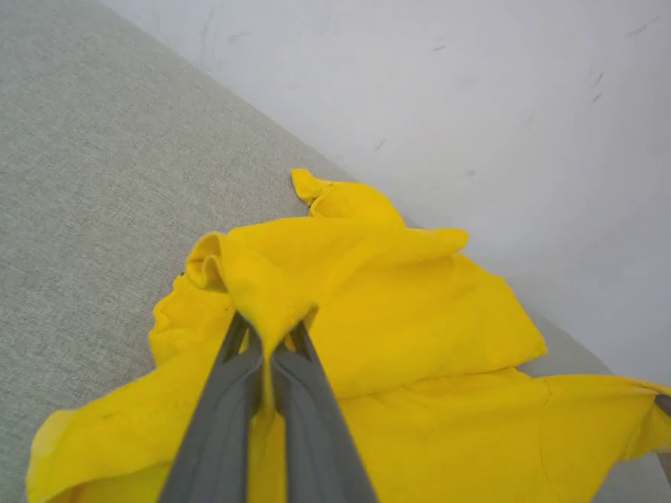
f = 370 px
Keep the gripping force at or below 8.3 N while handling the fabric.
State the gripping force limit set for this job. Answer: 8.3 N
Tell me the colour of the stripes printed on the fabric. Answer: No stripes; the fabric is plain.
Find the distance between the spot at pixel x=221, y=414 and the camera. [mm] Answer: 64 mm.
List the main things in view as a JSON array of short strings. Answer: ["yellow cloth", "grey textured surface", "white surface", "dark grey gripper fingers"]
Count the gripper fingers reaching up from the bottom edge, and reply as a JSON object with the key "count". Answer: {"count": 2}
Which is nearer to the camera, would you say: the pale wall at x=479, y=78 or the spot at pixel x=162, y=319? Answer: The spot at pixel x=162, y=319.
